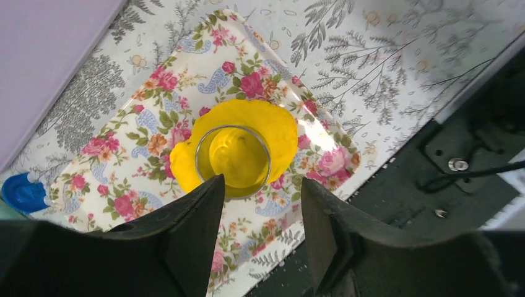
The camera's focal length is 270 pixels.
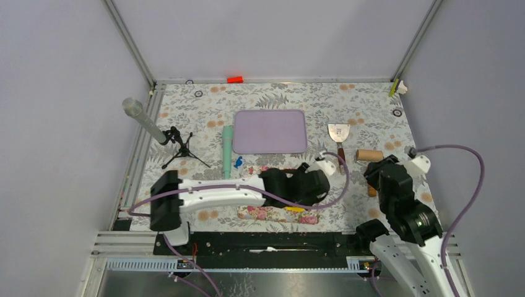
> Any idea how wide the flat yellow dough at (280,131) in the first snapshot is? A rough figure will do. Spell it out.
ten centimetres
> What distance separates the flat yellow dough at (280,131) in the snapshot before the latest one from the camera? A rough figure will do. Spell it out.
twenty-seven centimetres
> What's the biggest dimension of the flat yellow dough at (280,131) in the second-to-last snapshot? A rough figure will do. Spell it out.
fourteen centimetres
